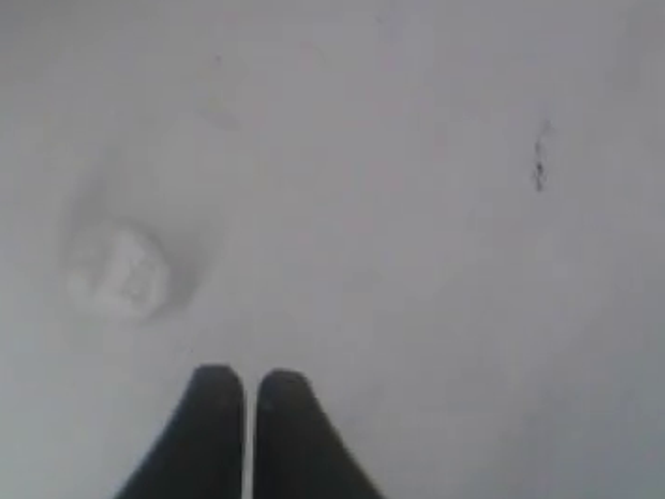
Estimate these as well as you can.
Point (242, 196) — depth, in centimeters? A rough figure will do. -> Looking through the camera, point (242, 196) is about 22 centimeters away.
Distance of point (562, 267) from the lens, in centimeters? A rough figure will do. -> The camera sees point (562, 267) at a depth of 22 centimeters.
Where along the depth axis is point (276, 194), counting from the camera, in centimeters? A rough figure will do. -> The distance between the lens and point (276, 194) is 22 centimeters.
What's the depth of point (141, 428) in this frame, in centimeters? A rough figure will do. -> The camera depth at point (141, 428) is 21 centimeters.
